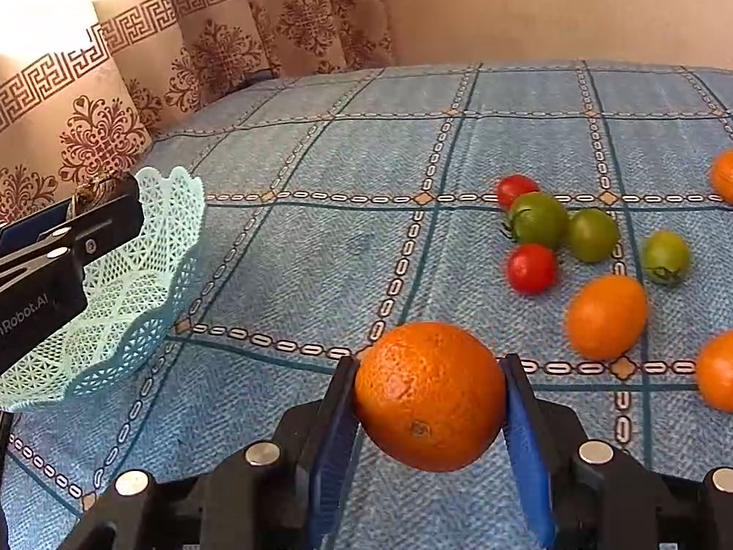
> A hand reaching in from which edge of the photo is less likely to knock the pale blue lattice basket seen at (139, 287), left or right? Return JSON.
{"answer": "right"}
> Switching sharp focus from the red tomato seen at (533, 263) to the orange seen at (431, 389), should the focus distance move nearer or farther? Return JSON.
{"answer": "nearer"}
> If paint floods the photo upward from the bottom, does the orange seen at (431, 389) stay clear of it longer than the red tomato seen at (533, 263)? Return JSON.
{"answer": "no"}
